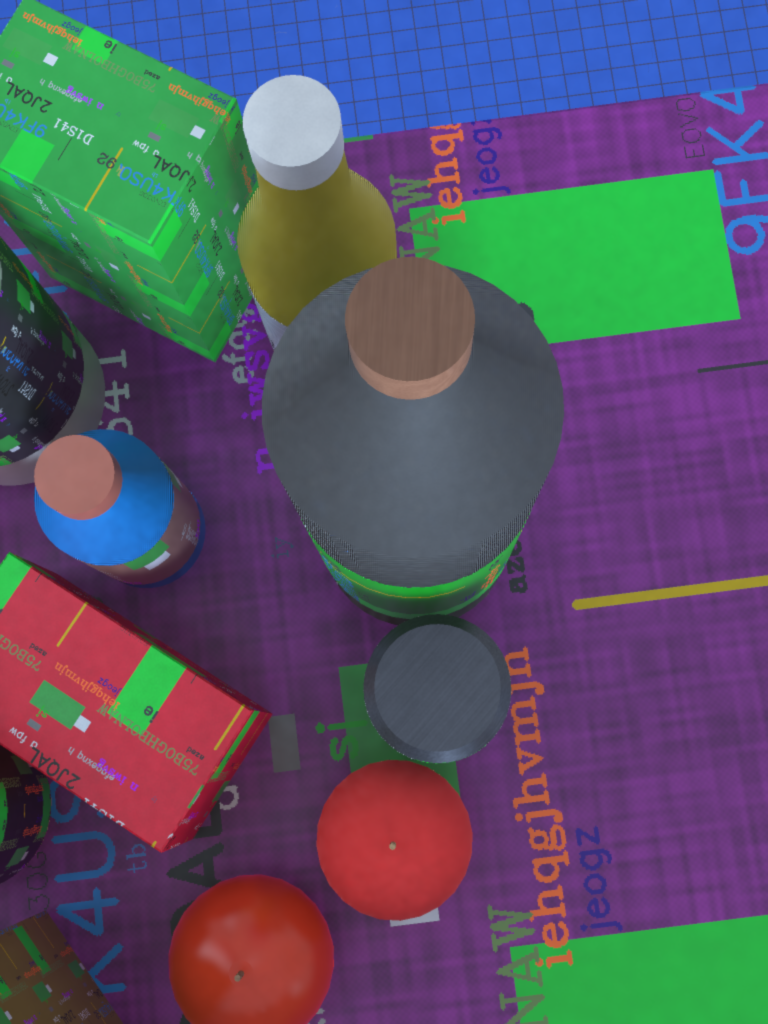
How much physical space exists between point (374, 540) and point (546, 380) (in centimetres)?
6.6

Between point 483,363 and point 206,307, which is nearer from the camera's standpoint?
point 483,363

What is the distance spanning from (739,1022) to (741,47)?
1.162 metres

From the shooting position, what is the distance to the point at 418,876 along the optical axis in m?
0.517

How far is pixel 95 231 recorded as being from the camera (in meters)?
0.495

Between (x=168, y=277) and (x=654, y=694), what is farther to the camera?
(x=654, y=694)

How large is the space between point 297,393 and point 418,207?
30.7 cm

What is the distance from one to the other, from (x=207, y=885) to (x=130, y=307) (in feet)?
0.876

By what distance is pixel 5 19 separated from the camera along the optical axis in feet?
4.773

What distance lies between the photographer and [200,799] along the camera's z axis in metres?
0.526

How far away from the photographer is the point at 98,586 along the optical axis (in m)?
0.601

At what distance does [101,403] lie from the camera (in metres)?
0.611

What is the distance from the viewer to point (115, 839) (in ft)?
1.904

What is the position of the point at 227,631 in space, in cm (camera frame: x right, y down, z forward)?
(-7.3, 5.6, 59.5)

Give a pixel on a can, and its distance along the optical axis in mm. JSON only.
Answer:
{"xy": [437, 688], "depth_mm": 455}

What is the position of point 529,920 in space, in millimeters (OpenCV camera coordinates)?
(65, 181, 569)

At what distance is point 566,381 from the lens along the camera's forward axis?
2.007 ft

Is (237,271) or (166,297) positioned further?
(237,271)
